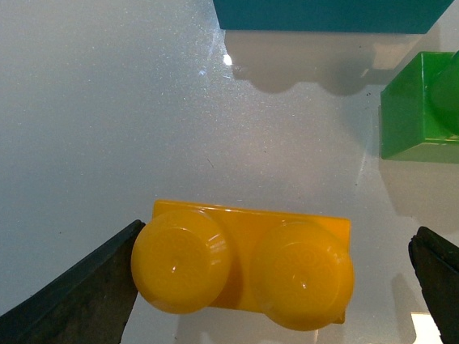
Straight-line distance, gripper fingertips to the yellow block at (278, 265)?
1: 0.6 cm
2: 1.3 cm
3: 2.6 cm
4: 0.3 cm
3
